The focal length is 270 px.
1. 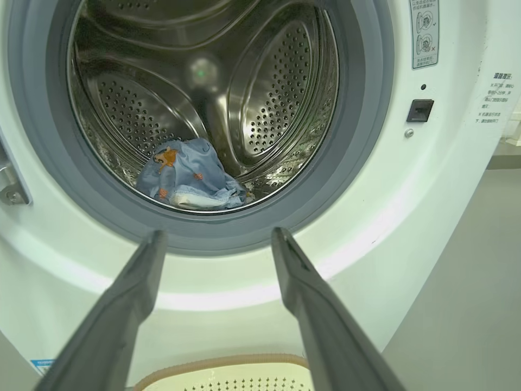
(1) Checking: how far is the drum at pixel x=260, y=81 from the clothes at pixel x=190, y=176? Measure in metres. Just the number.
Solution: 0.263
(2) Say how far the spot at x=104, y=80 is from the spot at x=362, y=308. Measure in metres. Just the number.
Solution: 0.569
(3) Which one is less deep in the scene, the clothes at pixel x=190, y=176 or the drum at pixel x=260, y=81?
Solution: clothes
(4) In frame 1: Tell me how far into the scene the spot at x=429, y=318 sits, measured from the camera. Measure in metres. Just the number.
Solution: 0.573
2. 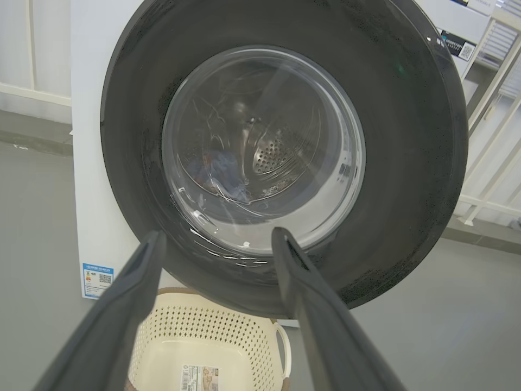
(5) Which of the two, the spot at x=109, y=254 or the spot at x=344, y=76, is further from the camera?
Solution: spot at x=109, y=254
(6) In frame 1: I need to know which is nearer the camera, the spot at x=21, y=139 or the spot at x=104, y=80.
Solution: spot at x=21, y=139
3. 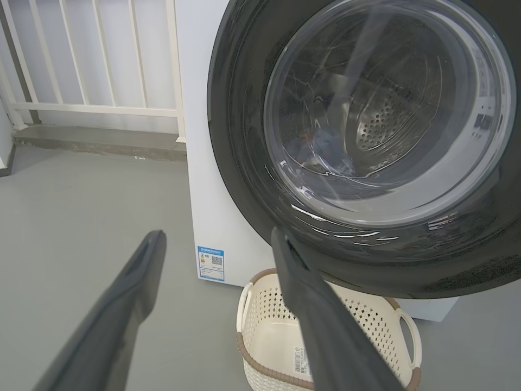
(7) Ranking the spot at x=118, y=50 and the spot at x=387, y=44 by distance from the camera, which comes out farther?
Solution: spot at x=118, y=50
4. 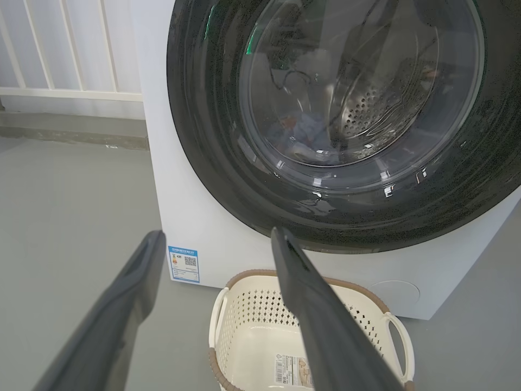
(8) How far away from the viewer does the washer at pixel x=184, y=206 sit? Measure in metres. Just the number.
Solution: 0.467
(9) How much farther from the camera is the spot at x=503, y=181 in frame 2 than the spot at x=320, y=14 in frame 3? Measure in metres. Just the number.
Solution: 1.138
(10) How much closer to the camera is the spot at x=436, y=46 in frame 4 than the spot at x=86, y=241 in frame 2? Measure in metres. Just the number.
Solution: 0.152
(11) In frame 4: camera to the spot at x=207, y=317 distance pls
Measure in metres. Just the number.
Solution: 0.544
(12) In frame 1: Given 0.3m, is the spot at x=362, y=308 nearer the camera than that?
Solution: No.
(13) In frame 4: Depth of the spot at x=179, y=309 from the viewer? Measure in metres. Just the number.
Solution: 0.551
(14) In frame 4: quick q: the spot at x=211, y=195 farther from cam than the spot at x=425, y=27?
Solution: Yes.
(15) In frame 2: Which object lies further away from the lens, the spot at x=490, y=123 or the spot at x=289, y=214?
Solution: spot at x=490, y=123
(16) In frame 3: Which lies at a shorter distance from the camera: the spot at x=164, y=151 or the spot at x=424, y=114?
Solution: spot at x=424, y=114
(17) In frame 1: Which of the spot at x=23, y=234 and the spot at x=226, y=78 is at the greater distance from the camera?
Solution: spot at x=226, y=78
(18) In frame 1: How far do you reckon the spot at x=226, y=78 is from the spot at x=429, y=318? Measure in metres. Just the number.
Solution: 0.632
